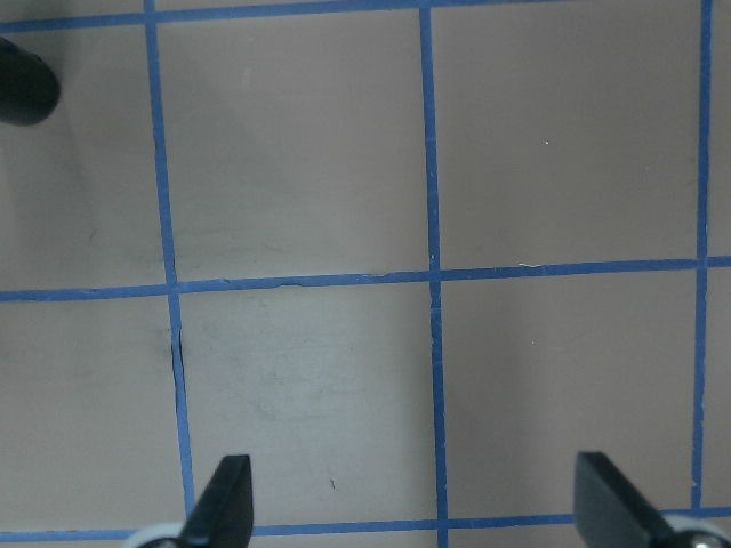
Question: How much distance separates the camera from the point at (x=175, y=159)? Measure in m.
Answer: 0.476 m

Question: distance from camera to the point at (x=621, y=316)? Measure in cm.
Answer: 48.3 cm

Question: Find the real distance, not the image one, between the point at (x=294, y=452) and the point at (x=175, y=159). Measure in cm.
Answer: 29.3 cm

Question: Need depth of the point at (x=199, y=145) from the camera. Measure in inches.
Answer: 18.7 in

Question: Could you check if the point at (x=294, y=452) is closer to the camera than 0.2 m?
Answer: no

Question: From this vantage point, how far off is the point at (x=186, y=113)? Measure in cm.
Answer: 47.1 cm

